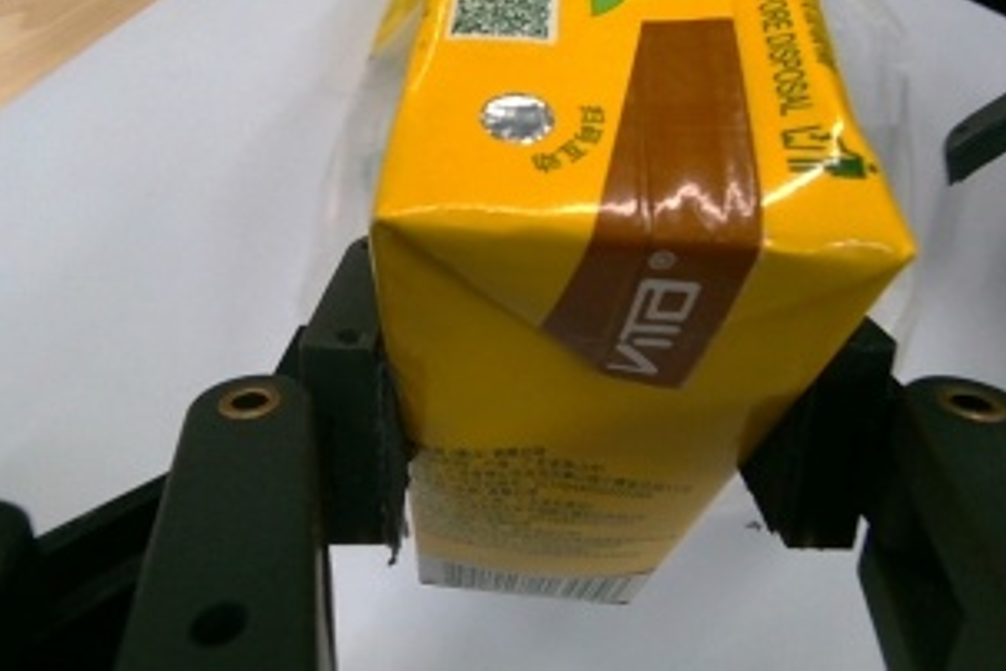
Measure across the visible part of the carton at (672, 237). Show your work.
True span ≈ 4.4 cm
Edge pixels: (373, 237), (908, 237)
Span in the image = 908 - 373 = 535 px
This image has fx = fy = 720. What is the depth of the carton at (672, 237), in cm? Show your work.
Distance from the camera = focal length × true span / span in the image = 720 × 4.4 / 535 = 5.9 cm
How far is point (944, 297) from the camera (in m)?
0.321
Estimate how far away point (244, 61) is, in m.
0.322
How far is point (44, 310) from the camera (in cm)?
25.2
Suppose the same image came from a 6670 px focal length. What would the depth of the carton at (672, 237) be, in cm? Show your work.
Distance from the camera = focal length × true span / span in the image = 6670 × 4.4 / 535 = 54.9 cm
